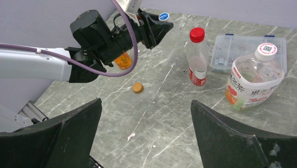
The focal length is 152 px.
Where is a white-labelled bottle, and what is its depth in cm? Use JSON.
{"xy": [253, 75], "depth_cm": 29.8}
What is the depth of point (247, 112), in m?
0.432
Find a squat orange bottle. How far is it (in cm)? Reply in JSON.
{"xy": [123, 61], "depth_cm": 59.9}
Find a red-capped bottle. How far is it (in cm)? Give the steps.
Pixel: (197, 57)
Edge pixels: (186, 58), (208, 55)
Span in pixels = sqrt((208 - 186)^2 + (58 - 55)^2) = 22 px
Real span ≈ 5.7 cm
Distance from the camera = focal length * real span / span in pixels = 152 * 5.7 / 22 = 39.4 cm
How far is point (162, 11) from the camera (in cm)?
76.3
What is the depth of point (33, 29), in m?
0.617
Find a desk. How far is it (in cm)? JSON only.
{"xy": [168, 126], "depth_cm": 47.5}
